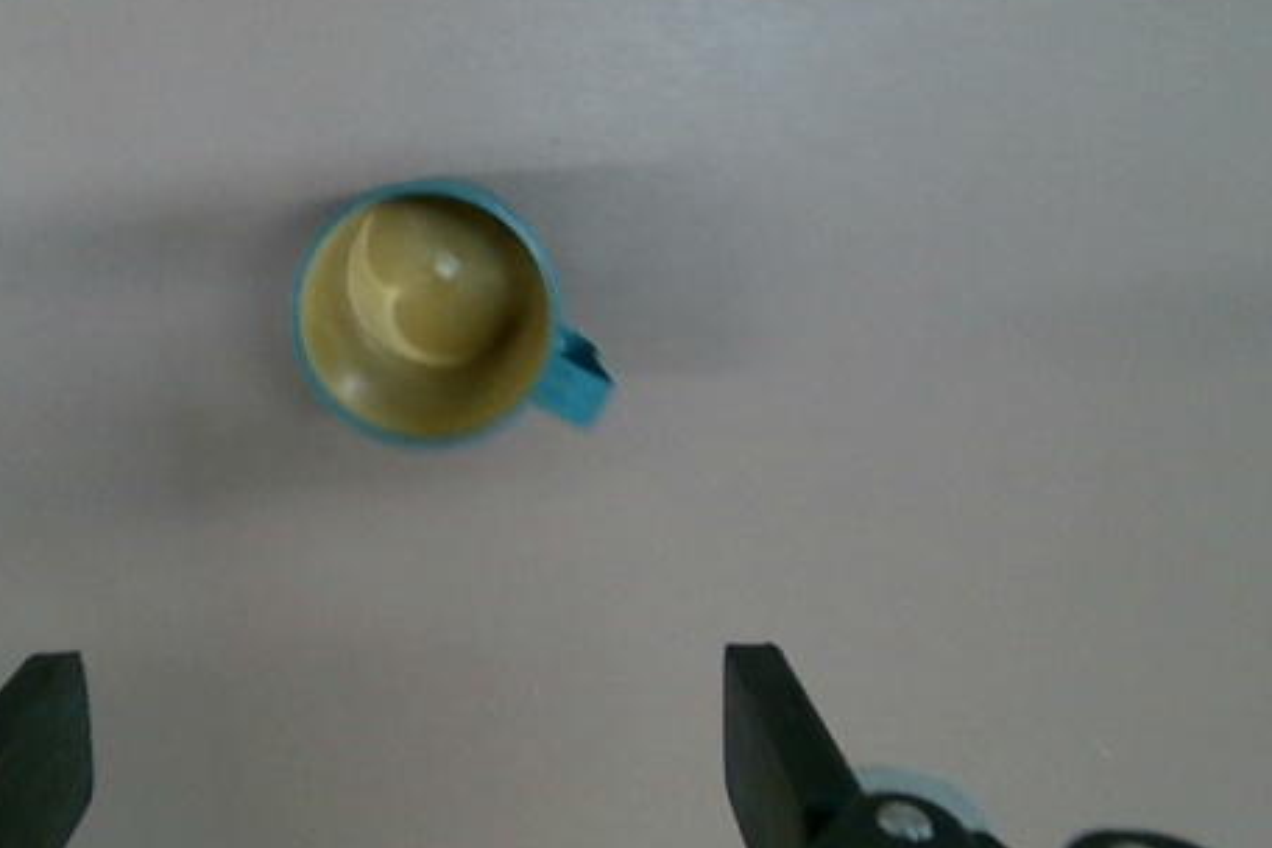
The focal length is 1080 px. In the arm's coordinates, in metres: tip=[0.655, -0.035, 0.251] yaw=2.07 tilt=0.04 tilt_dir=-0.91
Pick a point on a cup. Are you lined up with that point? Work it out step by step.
Cup: pixel (430, 333)
Going straight down, the gripper lands at: (471, 348)
Error right in the picture ~ -0.015 m
Error up in the picture ~ 0.006 m
Picture right, in the arm's axes = (cos(yaw), sin(yaw)) = (cos(2.07), sin(2.07)) = (-0.479, 0.878)
Picture up, in the arm's axes = (-sin(yaw), cos(yaw)) = (-0.878, -0.479)
Move = error right * picture right + error up * picture up = -0.015 * (-0.479, 0.878) + 0.006 * (-0.878, -0.479) = (0.002, -0.016) m
Target = tip + move = (0.655, -0.035) + (0.002, -0.016) = (0.657, -0.051) m
Distance to move = sqrt(0.002**2 + (-0.016)**2) = 0.016 m
Lined up (within 0.02 m)? 0.016 < 0.02, so yes
